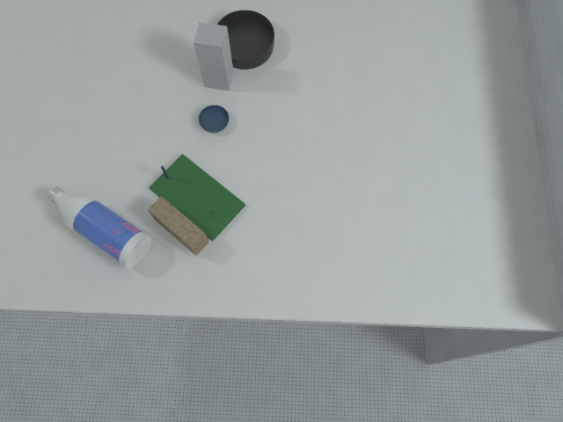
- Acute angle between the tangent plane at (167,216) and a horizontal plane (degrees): 0
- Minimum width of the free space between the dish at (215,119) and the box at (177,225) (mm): 177
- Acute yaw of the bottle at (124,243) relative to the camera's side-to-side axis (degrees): 34
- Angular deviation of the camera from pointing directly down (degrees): 20
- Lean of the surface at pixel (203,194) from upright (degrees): 90
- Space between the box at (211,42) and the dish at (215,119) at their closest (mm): 48
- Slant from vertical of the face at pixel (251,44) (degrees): 90
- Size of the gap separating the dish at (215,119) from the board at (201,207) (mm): 68
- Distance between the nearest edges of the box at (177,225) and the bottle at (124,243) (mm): 32
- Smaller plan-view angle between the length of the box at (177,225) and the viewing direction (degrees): 50
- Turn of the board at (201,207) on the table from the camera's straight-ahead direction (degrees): 51
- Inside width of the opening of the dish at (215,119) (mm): 61
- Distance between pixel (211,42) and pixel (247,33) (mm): 206
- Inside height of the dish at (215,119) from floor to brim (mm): 13
